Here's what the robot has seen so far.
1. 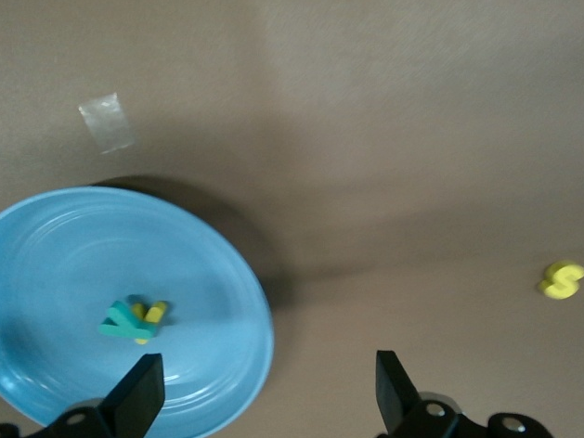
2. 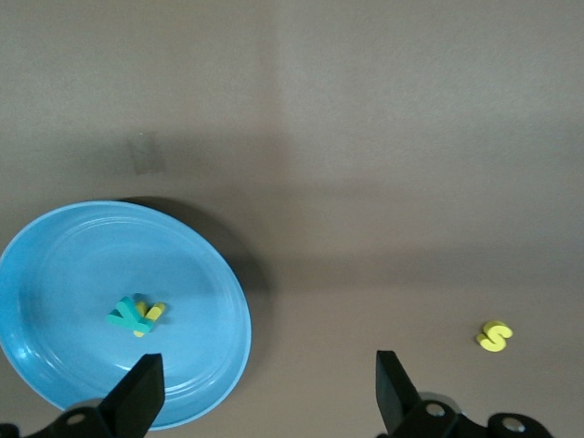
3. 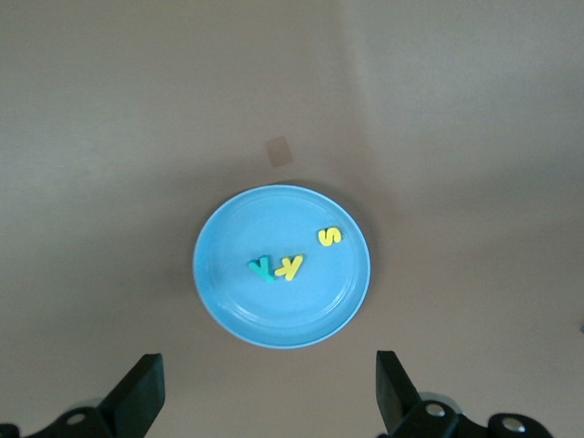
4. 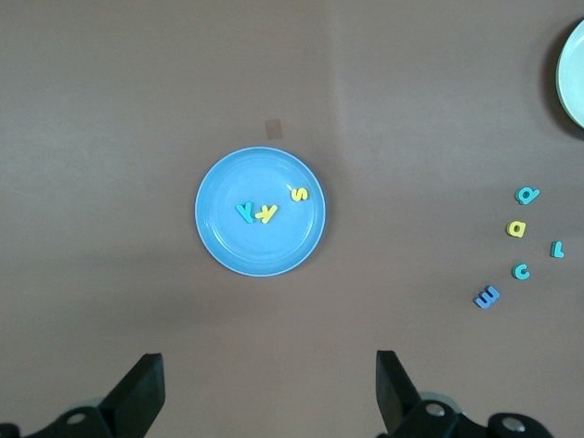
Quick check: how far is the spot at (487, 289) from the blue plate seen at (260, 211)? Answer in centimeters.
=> Approx. 39.0 centimetres
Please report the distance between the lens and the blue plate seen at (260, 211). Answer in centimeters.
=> Approx. 56.5 centimetres
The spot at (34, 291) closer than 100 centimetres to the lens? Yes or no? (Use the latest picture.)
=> Yes
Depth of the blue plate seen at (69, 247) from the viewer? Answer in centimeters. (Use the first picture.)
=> Approx. 23.0 centimetres
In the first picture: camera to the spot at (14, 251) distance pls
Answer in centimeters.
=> Approx. 22.4 centimetres
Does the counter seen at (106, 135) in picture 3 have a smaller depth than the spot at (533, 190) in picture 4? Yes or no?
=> Yes
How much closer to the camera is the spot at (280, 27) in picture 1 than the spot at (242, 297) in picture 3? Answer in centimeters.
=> 23.8 centimetres
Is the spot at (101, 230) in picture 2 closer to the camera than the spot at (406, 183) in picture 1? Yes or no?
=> No
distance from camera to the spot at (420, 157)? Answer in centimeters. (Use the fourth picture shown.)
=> Approx. 56.3 centimetres
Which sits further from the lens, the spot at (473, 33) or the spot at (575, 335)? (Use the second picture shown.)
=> The spot at (575, 335)
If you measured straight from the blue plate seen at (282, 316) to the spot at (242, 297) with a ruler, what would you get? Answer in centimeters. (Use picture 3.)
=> Approx. 5.4 centimetres
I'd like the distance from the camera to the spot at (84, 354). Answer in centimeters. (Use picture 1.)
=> Approx. 25.8 centimetres
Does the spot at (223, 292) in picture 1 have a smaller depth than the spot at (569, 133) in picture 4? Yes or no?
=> Yes
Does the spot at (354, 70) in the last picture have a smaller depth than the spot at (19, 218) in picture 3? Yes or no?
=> No
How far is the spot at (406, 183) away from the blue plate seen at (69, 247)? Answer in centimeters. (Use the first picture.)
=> Approx. 21.7 centimetres
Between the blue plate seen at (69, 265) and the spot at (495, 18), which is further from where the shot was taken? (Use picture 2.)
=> The blue plate seen at (69, 265)
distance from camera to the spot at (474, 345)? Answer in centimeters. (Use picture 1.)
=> Approx. 26.0 centimetres
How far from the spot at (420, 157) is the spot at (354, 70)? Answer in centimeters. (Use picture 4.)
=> Approx. 16.9 centimetres
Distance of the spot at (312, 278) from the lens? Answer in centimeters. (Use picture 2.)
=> Approx. 28.3 centimetres
